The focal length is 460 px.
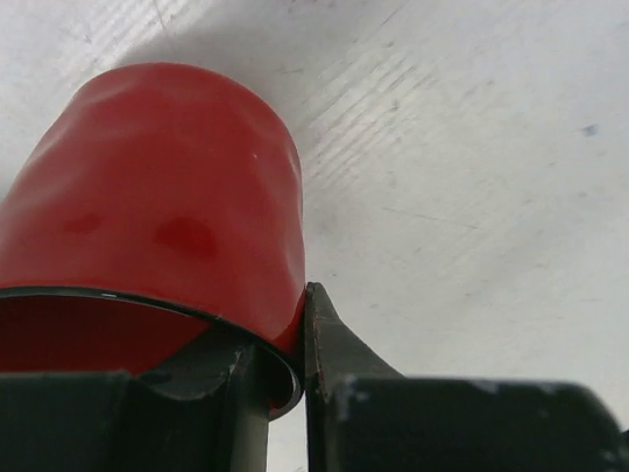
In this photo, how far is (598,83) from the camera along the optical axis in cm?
18.4

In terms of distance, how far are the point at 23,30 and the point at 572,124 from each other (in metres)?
0.211

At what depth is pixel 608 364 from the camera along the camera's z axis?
0.894 ft

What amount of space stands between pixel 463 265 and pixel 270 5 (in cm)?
14.4

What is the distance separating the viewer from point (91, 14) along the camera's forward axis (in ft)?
0.500

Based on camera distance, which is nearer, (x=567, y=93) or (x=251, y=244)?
(x=251, y=244)

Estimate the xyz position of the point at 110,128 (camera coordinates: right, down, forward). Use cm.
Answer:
(-5.4, -2.8, 12.0)

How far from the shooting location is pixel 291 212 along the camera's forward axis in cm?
14.5

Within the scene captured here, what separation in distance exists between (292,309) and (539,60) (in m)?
0.139

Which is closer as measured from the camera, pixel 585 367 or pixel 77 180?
pixel 77 180

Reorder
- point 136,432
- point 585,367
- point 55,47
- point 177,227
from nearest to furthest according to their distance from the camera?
1. point 136,432
2. point 177,227
3. point 55,47
4. point 585,367

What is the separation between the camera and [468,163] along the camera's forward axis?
0.643ft

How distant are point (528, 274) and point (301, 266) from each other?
0.146m

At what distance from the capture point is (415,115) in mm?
183

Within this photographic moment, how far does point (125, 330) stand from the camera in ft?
0.487

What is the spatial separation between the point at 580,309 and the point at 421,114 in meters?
0.148

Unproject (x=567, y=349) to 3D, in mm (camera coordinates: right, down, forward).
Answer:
(145, 65, 262)

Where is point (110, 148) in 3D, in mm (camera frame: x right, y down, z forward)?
(-51, -22, 113)

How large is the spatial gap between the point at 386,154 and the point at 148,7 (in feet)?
0.338

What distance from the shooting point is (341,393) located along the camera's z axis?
0.125ft

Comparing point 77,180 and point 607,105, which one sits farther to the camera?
point 607,105

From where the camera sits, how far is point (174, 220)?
0.105 m

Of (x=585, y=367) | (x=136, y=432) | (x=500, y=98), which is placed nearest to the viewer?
(x=136, y=432)
